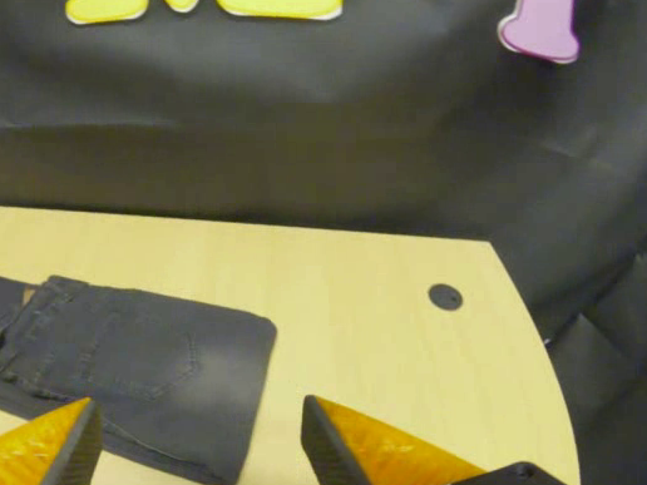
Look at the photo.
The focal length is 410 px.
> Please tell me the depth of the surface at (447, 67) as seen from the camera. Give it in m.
0.455
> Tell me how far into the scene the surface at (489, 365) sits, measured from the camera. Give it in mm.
444
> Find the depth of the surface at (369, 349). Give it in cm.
44.3
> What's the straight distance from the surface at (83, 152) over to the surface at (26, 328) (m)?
0.297
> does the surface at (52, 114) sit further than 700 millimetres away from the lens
No
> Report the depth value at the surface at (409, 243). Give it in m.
0.624
